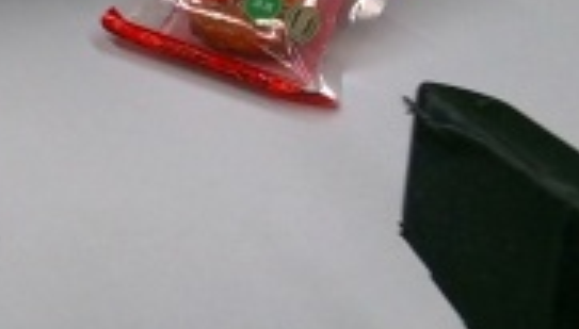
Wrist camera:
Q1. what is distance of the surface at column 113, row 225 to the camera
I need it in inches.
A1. approx. 9.7 inches

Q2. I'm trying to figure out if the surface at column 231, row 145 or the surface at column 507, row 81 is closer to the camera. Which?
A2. the surface at column 231, row 145

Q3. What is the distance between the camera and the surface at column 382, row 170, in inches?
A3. approx. 11.0 inches

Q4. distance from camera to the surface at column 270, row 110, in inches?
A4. approx. 11.8 inches

